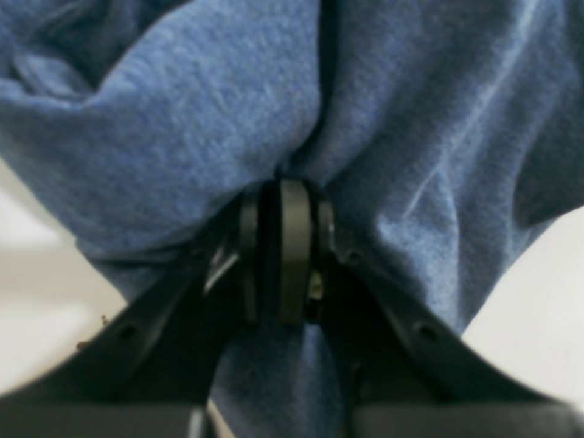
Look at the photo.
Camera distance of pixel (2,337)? Approximately 4.1 in.
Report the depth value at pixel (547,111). Approximately 4.8 in.
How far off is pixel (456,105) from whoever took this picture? Approximately 4.0 in.
